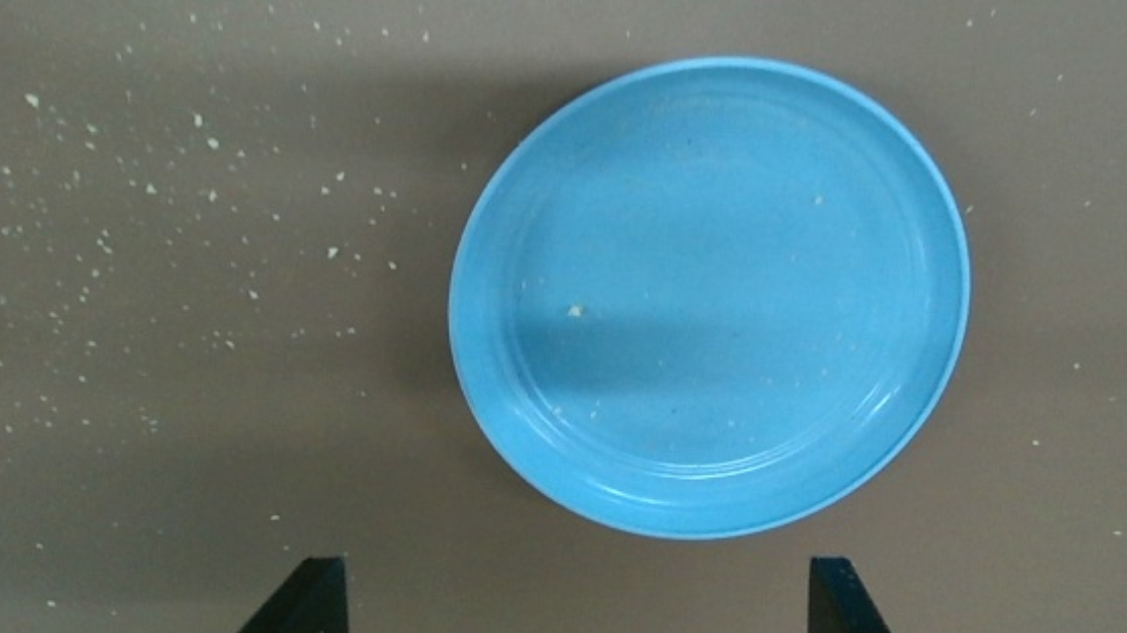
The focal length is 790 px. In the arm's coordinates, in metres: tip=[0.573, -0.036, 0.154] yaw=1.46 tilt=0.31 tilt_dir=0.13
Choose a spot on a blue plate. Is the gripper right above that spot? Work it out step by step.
Blue plate: pixel (709, 296)
Where the gripper would land: (572, 289)
Offset right in the image ≈ 0.054 m
Offset up in the image ≈ -0.006 m
Image right, in the arm's axes = (cos(yaw), sin(yaw)) = (cos(1.46), sin(1.46)) = (0.111, 0.994)
Image up, in the arm's axes = (-sin(yaw), cos(yaw)) = (-0.994, 0.111)
Move = offset right * image right + offset up * image up = 0.054 * (0.111, 0.994) + (-0.006) * (-0.994, 0.111) = (0.012, 0.053) m
New position = tip + move = (0.573, -0.036) + (0.012, 0.053) = (0.585, 0.017) m
Length of the move = sqrt(0.012^2 + 0.053^2) = 0.054 m
Lined up (within 0.02 m)? 0.054 >= 0.02, so no
